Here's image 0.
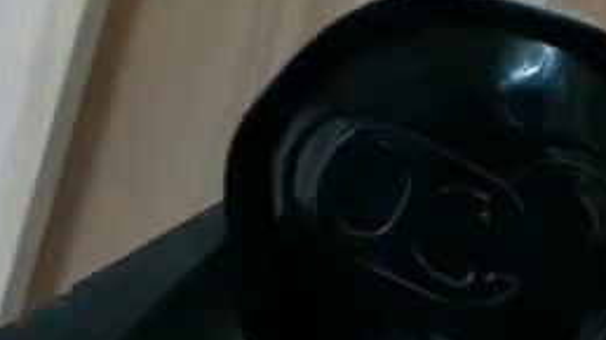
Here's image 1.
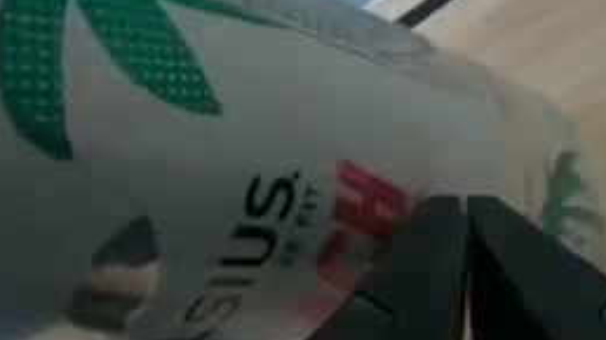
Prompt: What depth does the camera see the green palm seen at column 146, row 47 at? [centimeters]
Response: 8.3 centimetres

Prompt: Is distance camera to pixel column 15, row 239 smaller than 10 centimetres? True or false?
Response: true

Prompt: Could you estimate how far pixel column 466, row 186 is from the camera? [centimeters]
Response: 11.8 centimetres

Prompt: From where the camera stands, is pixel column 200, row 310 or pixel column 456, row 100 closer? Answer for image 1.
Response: pixel column 200, row 310

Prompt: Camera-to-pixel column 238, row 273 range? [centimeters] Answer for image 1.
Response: 9.5 centimetres

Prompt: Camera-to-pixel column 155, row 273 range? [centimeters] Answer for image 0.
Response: 8.3 centimetres

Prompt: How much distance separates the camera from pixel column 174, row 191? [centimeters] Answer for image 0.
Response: 25.4 centimetres

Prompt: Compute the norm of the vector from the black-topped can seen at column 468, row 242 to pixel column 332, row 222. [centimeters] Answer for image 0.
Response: 1.5 centimetres

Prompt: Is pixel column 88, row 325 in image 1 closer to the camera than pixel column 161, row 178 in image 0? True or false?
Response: true

